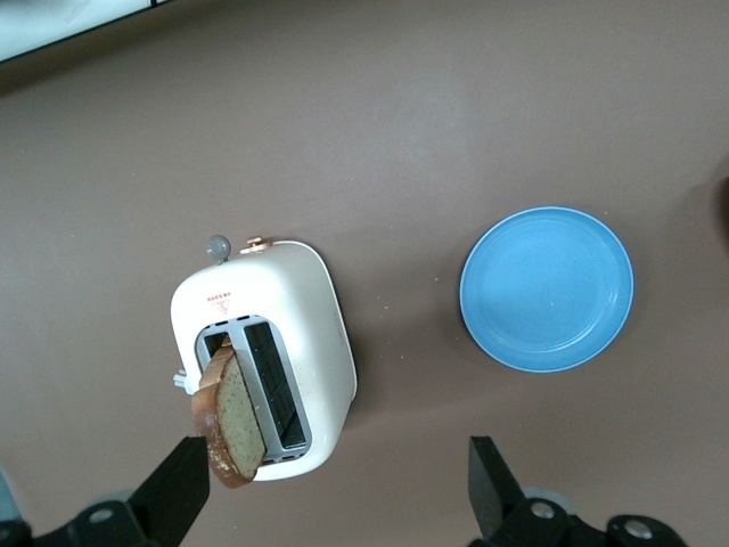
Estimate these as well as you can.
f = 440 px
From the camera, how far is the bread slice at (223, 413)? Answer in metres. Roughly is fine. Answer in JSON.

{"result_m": 0.37}

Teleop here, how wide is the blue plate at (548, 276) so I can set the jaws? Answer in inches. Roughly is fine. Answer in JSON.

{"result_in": 8}

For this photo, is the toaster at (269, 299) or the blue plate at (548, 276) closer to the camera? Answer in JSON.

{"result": "toaster"}

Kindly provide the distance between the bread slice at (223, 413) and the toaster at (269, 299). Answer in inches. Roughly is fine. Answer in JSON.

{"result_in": 4}

